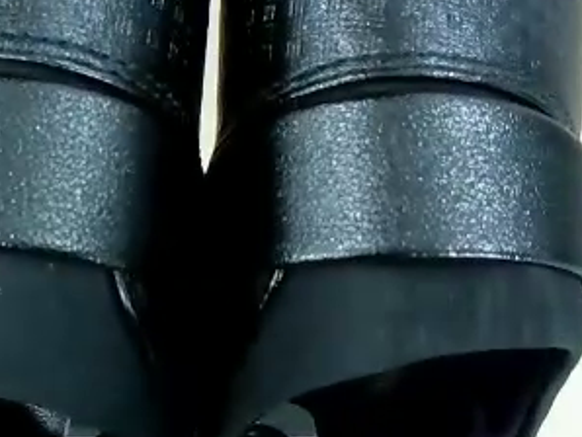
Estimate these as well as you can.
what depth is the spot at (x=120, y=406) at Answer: The spot at (x=120, y=406) appears at a camera distance of 8.9 cm.
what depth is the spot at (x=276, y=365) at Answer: The spot at (x=276, y=365) appears at a camera distance of 9.5 cm.
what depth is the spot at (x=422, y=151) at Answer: The spot at (x=422, y=151) appears at a camera distance of 9.5 cm.
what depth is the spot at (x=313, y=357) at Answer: The spot at (x=313, y=357) appears at a camera distance of 9.3 cm.
